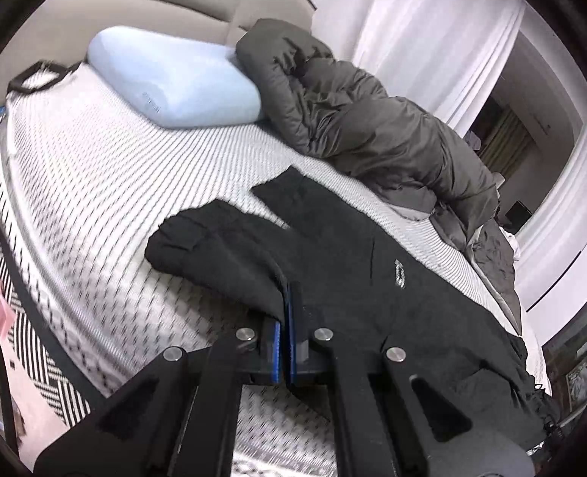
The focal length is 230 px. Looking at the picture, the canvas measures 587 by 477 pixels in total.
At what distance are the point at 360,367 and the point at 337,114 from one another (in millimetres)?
710

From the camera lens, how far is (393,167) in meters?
0.642

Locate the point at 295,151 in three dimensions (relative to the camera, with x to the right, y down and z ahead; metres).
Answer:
(0.005, -0.253, 0.649)

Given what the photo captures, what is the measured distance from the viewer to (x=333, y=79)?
644mm

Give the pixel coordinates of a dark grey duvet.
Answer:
(367, 132)

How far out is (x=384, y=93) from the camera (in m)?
0.658

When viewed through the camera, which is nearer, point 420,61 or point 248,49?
point 248,49

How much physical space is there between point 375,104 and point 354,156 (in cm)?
19.7

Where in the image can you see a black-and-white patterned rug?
[37, 353]

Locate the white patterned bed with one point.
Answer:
[94,185]

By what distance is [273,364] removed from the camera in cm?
7.1

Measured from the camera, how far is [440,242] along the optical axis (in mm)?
694

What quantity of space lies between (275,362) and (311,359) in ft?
0.043

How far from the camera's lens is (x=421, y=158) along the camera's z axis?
0.656 m

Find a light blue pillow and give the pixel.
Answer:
(170, 87)

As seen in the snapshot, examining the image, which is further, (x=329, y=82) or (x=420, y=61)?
(x=420, y=61)

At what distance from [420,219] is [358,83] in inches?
20.40

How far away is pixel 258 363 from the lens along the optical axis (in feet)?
0.235

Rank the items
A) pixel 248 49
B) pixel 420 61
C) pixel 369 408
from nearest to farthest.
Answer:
pixel 369 408 < pixel 248 49 < pixel 420 61

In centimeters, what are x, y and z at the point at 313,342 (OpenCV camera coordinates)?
(0.7, 3.9, 8.0)

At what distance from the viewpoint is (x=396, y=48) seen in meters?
1.557
